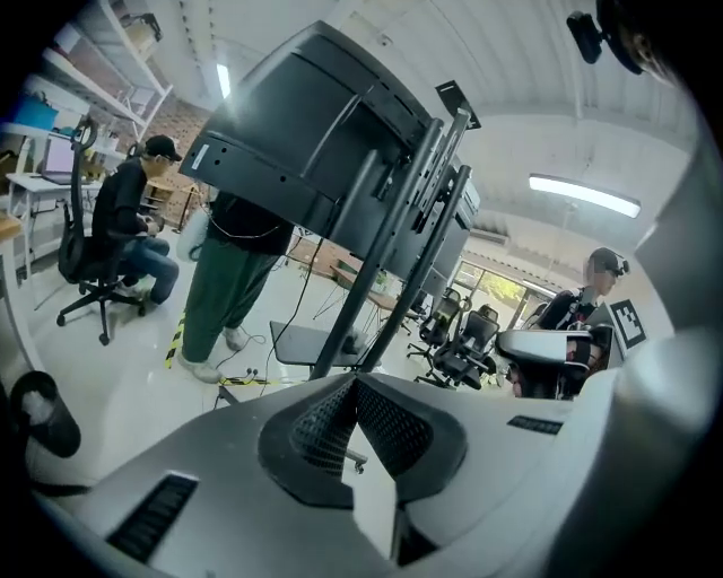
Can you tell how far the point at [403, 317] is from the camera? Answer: The distance between the lens and the point at [403, 317] is 59.4 cm.
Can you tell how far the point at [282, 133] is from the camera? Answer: The distance between the lens and the point at [282, 133] is 31.7 cm.
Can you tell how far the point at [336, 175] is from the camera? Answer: The distance between the lens and the point at [336, 175] is 41.9 cm.
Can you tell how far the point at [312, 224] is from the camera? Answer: The distance between the lens and the point at [312, 224] is 42.0 cm.
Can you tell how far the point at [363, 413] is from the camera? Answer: The distance between the lens and the point at [363, 413] is 9.4 cm.
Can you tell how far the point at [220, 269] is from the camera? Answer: The distance between the lens and the point at [220, 269] is 56.7 cm.
